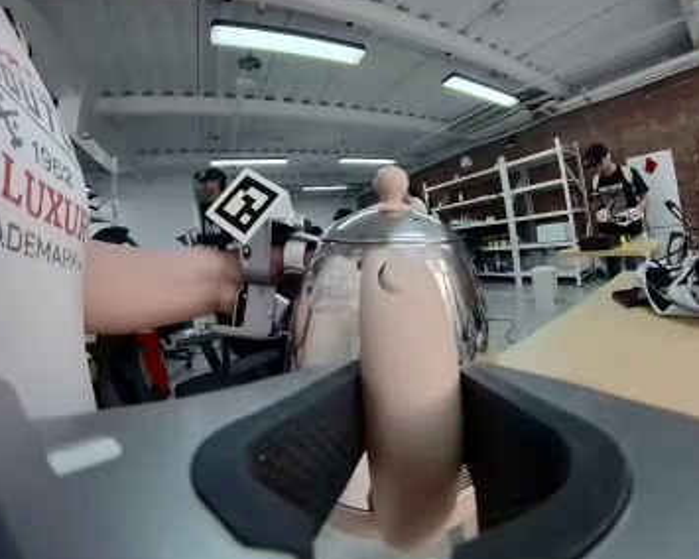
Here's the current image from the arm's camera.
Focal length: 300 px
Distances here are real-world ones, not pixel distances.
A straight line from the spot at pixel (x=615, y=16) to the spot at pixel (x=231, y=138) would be 16.0 feet long.
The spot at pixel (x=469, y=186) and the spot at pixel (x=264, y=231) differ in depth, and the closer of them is the spot at pixel (x=264, y=231).
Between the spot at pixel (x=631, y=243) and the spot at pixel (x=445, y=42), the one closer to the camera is the spot at pixel (x=631, y=243).
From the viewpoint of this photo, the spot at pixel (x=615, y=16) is 4.4 feet away.
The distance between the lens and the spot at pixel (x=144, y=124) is 11.1 feet.
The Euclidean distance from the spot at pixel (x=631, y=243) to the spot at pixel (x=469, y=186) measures 11.3 feet.
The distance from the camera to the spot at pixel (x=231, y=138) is 12.8 feet.
